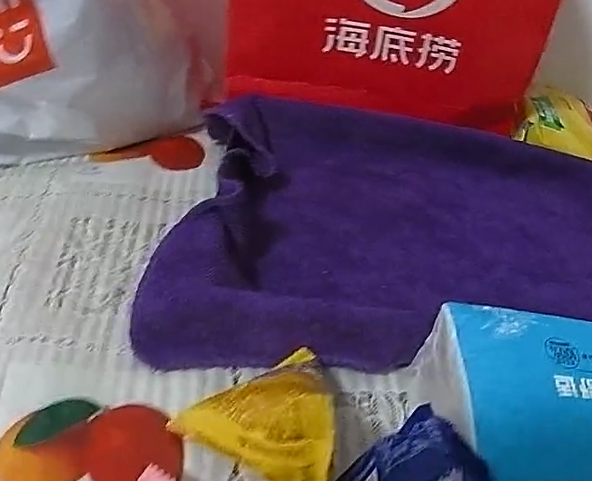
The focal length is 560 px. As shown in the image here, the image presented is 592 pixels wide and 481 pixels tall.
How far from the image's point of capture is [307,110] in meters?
0.392

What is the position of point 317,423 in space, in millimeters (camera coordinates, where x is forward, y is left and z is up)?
(164, -7, -56)

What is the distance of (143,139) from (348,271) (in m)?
0.188

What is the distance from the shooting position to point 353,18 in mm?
361

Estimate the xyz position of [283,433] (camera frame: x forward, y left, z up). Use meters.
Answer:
(0.169, 0.004, -0.061)

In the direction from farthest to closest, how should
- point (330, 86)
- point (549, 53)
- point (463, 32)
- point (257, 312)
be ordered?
point (549, 53) > point (330, 86) > point (463, 32) > point (257, 312)

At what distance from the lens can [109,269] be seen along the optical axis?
0.947ft

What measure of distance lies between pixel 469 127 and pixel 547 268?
4.94 inches

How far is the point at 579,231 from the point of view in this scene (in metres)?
0.379

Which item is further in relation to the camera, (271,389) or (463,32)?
(463,32)

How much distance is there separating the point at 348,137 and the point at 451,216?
93 millimetres

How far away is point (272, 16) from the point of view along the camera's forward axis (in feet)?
1.179

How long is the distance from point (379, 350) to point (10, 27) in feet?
0.934

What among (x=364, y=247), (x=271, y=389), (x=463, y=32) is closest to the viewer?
(x=271, y=389)

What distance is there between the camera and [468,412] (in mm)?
180

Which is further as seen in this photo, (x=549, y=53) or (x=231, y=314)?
(x=549, y=53)

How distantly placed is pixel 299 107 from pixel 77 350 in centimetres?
23.2

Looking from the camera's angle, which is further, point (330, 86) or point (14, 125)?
point (330, 86)

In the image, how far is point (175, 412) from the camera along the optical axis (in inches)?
8.93

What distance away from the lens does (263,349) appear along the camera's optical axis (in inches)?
9.51

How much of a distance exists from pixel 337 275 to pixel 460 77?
0.189 metres

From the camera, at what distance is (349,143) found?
15.64 inches

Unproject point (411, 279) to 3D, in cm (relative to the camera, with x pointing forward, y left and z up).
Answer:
(30.9, -6.5, -2.1)
